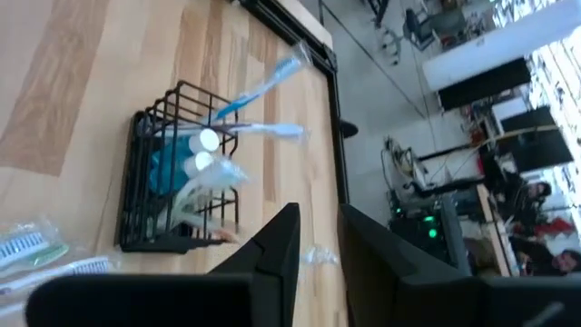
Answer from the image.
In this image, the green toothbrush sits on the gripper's left.
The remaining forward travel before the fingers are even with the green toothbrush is 0.109 meters.
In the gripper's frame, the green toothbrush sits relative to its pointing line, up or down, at 0.106 meters down.
